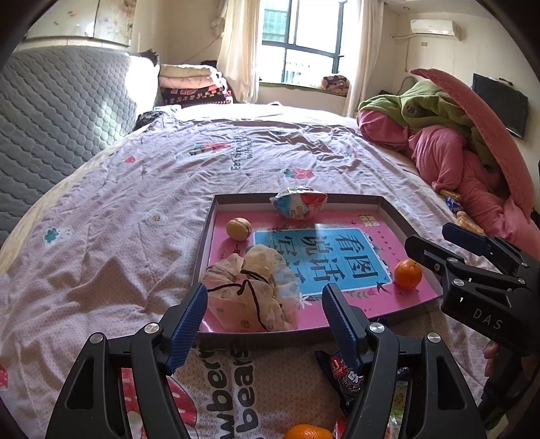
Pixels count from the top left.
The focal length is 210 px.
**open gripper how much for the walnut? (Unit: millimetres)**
33 mm

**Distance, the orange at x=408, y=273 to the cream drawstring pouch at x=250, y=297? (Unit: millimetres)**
184 mm

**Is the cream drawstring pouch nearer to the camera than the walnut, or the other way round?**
the cream drawstring pouch

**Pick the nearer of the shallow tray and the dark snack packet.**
the dark snack packet

